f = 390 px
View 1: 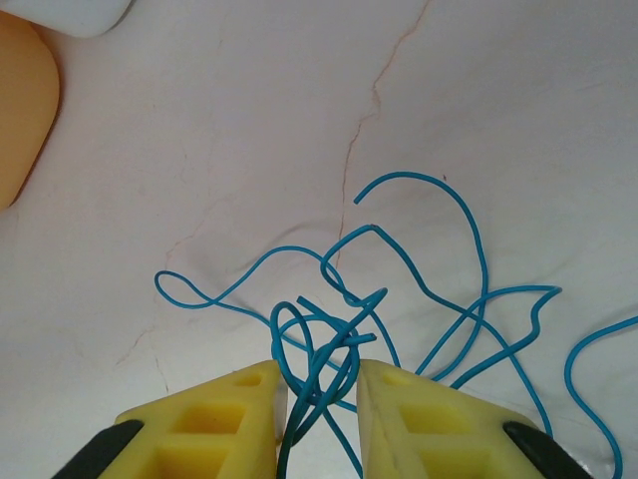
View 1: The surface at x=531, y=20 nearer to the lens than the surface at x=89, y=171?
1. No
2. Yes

2

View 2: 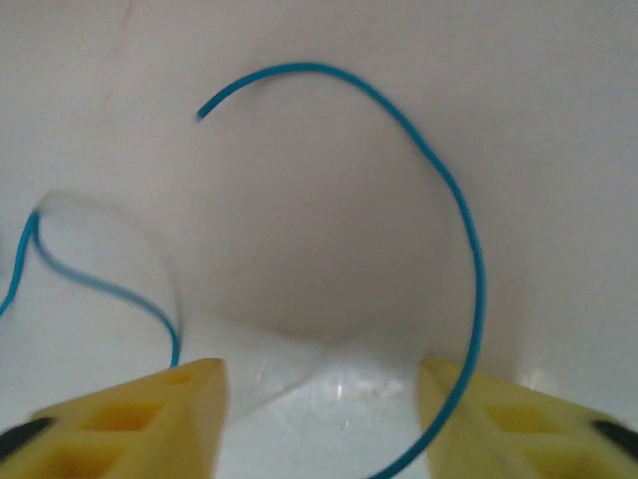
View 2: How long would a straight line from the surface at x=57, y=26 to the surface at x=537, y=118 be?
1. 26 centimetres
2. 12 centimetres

2

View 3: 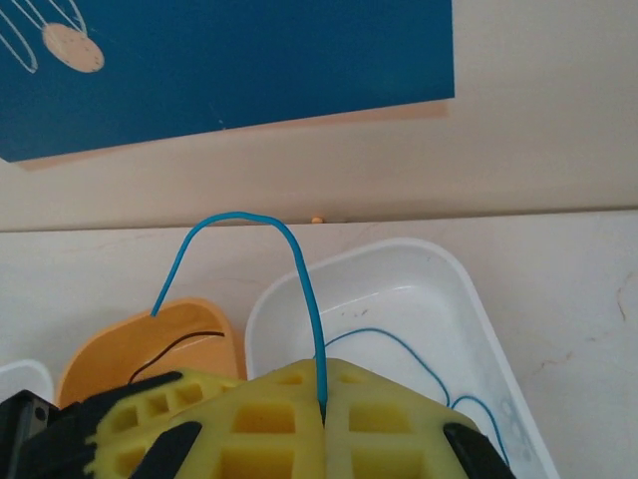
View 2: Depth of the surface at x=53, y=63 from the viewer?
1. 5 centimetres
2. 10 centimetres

2

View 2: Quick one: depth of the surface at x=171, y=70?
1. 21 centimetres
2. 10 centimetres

2

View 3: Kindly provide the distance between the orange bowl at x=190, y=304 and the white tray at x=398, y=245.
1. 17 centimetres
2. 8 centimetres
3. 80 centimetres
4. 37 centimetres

1

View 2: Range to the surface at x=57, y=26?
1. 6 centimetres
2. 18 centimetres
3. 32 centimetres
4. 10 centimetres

4

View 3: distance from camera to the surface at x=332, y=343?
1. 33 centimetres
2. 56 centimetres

1

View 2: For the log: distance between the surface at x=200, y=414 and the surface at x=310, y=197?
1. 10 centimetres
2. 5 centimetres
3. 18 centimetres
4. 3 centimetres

2

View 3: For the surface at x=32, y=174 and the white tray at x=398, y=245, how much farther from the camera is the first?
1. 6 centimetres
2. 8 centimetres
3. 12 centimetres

3

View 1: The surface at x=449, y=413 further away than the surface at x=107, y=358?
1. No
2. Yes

1

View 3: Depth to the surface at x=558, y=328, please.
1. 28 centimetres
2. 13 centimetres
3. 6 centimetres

1

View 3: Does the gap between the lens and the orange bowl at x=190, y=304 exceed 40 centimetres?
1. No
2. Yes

1

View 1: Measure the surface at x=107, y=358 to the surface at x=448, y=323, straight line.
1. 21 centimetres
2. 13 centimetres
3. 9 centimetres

1

